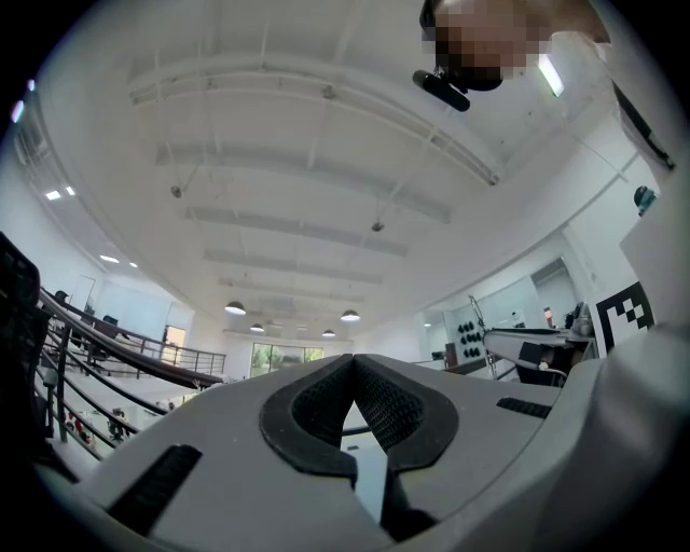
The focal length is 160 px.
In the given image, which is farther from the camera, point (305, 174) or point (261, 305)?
point (261, 305)

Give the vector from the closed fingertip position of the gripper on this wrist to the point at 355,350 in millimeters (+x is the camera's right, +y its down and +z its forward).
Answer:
(199, 3307, 6777)

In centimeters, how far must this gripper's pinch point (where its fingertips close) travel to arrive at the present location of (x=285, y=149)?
273.8

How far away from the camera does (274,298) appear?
5683 millimetres

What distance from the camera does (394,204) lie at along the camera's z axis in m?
2.823

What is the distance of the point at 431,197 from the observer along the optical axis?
8.657ft

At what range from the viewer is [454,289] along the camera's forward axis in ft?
9.196

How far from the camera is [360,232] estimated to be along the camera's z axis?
3.493m

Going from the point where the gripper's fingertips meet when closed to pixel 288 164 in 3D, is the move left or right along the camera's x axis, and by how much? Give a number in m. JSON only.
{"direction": "left", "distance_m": 0.946}

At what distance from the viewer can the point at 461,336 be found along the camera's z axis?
160.02 inches

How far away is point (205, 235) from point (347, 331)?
255.57 inches

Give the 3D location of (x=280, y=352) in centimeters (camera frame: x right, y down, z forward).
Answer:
(-293.3, 321.2, 618.3)

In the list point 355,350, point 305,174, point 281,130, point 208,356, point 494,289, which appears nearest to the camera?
point 281,130

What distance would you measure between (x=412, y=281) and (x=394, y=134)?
3.170 m

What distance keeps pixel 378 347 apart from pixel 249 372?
5.294m

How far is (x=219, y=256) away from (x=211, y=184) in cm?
226.1

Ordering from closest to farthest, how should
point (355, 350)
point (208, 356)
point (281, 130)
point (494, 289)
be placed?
point (281, 130)
point (494, 289)
point (208, 356)
point (355, 350)

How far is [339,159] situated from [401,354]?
15.364 ft

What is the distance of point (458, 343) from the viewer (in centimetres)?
411.9

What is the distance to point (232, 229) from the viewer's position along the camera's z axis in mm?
3136

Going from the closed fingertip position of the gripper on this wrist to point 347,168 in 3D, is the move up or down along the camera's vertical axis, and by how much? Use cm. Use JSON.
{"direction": "up", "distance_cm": 169.1}

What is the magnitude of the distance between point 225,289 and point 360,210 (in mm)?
5238

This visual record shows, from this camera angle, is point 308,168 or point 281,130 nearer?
point 281,130

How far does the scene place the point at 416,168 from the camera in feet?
7.098

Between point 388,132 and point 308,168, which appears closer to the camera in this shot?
point 388,132

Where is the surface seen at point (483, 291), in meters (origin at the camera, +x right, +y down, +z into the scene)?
(3.197, 0.381, 3.279)

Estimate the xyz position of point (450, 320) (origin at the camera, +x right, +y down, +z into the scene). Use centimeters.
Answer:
(299.5, 135.6, 437.8)
